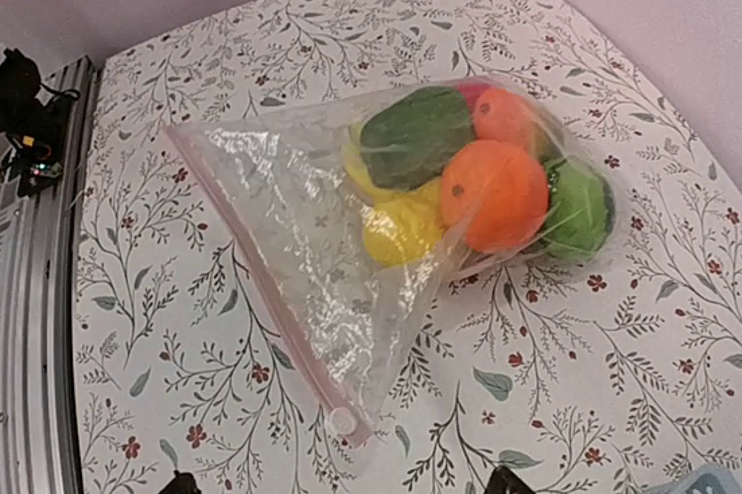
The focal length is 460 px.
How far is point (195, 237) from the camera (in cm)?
43.1
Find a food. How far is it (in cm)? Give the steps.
Location: (469, 181)
Edges: (452, 158), (534, 232)
Span in the image = sqrt((534 - 452)^2 + (232 - 158)^2) = 110 px
Actual span: about 7.2 cm
Depth = focal length * actual span / span in the image = 460 * 7.2 / 110 = 30.1 cm
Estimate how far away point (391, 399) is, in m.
0.33
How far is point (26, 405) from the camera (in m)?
0.37
